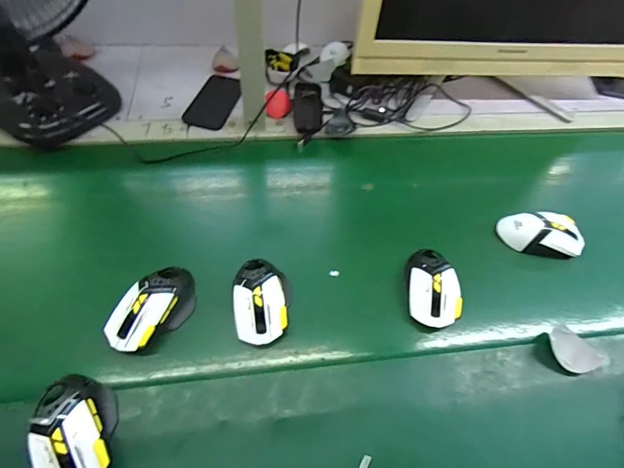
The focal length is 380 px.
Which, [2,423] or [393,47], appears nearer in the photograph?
[2,423]

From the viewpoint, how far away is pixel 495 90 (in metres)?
0.760

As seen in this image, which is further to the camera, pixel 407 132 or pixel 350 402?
pixel 407 132

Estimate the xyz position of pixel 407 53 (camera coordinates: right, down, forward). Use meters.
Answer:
(0.163, -0.310, 0.649)

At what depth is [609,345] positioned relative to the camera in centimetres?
49.2

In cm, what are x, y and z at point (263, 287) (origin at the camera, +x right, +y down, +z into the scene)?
(-6.0, 6.6, 46.9)

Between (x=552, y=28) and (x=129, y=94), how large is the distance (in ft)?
2.579

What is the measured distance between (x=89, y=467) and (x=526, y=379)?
483 mm

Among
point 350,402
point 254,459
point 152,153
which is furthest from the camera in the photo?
point 152,153

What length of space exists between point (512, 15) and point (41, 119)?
2.779 feet

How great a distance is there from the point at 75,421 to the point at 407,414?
34.1 cm

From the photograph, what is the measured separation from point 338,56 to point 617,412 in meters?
0.715

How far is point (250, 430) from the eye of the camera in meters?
0.403

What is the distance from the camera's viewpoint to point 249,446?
1.299 ft

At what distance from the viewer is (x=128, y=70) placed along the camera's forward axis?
69.2 cm

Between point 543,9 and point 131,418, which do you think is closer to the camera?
point 131,418

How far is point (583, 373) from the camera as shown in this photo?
1.531 feet

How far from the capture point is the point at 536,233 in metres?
0.554

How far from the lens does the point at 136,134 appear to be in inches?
24.40

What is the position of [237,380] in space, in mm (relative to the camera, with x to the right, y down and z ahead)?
(-85, 166, 429)

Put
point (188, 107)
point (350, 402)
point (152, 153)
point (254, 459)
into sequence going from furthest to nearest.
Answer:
point (188, 107)
point (152, 153)
point (350, 402)
point (254, 459)

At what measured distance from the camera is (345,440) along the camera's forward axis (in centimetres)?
40.7

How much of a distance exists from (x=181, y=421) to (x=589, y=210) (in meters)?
0.970
